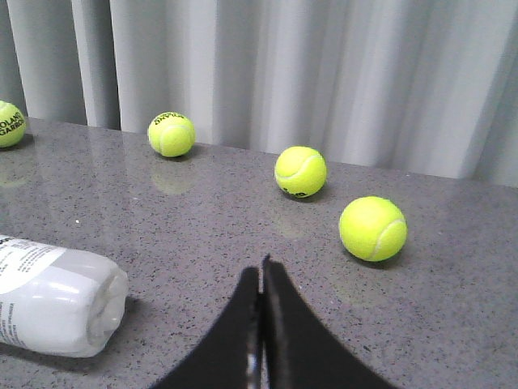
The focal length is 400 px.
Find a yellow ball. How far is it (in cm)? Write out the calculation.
Position in the image: (373, 224)
Endpoints: (339, 228), (406, 228)
Size in the image = 406 − 339 = 67 px
Physical size ≈ 6.5 cm
Distance = focal length × physical size / size in the image = 400 × 6.5 / 67 = 38.8 cm
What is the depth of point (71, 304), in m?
0.26
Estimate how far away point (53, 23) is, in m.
0.65
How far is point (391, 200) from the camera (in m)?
0.54
